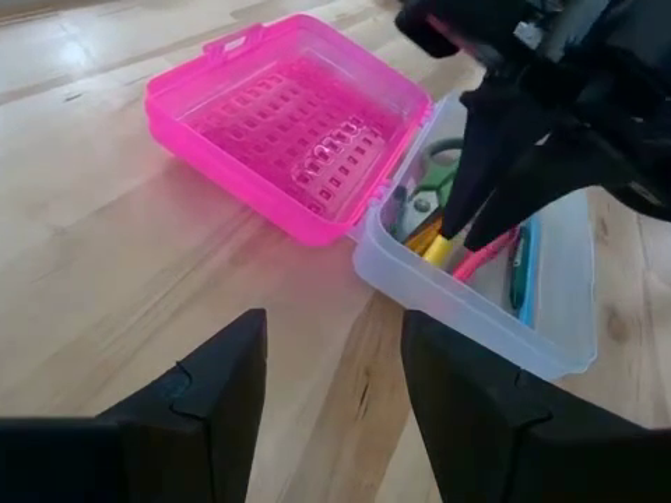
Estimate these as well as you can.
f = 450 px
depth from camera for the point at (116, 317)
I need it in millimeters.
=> Roughly 182 millimeters.
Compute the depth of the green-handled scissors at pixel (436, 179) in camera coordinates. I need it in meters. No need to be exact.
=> Roughly 0.33 meters.
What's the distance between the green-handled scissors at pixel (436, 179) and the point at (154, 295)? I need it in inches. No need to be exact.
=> Roughly 9 inches.
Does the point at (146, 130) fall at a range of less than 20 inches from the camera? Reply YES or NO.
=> YES.
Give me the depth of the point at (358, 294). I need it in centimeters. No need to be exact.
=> Roughly 25 centimeters.
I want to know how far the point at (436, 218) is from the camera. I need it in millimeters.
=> Roughly 294 millimeters.
